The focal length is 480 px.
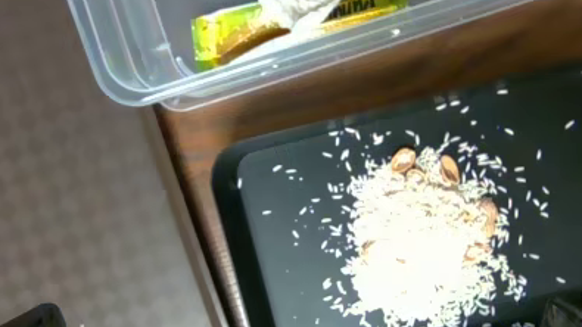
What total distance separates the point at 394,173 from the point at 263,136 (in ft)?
0.297

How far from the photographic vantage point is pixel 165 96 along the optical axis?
0.722 feet

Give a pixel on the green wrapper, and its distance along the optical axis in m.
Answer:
(369,0), 0.297 m

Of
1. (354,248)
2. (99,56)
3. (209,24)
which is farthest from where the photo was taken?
(354,248)

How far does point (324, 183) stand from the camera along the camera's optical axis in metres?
0.322

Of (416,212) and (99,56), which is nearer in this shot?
(99,56)

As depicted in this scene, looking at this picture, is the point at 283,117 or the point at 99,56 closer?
the point at 99,56

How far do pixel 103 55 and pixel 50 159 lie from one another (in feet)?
0.472

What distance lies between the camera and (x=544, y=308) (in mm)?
326

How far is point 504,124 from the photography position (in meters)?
0.317

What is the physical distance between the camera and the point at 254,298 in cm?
32.3

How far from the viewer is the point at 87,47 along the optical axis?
0.214 m

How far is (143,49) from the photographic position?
1.027 feet

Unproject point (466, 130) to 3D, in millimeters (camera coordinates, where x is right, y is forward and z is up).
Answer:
(117, 317, 22)

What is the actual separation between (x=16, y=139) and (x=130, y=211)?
0.091 m

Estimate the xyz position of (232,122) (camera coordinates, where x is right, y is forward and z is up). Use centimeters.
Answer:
(-4.0, 32.3, 2.7)

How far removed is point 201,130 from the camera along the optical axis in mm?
324

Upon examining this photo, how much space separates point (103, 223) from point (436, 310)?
9.32 inches

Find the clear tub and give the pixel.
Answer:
[121,40]
